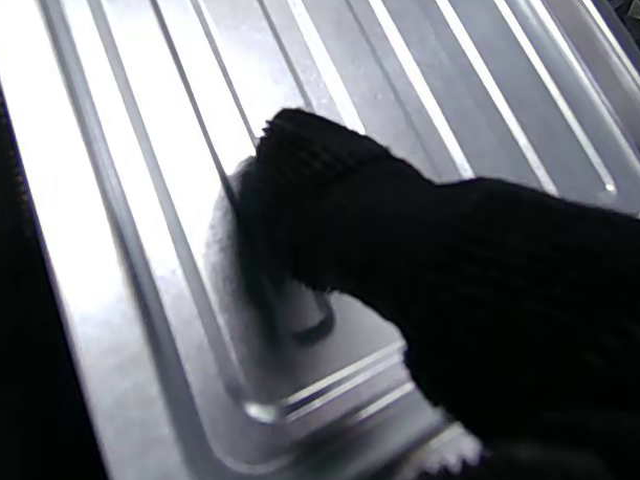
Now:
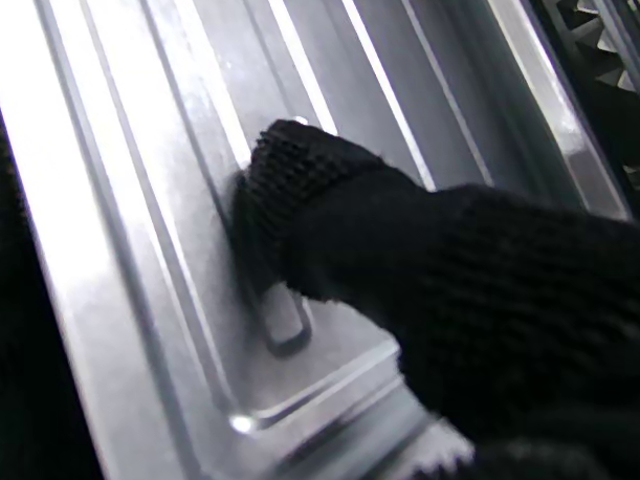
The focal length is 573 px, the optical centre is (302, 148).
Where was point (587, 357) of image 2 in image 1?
on the gripper
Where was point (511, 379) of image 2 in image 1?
on the gripper
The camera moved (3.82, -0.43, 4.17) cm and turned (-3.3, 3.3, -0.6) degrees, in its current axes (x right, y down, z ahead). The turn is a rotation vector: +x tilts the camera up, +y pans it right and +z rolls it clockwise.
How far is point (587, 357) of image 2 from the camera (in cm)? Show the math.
In image 1: it moves with the camera, so can't triangulate
Depth ≈ 6.0 cm
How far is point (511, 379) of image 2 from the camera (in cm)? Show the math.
In image 1: it moves with the camera, so can't triangulate
Depth ≈ 6.5 cm
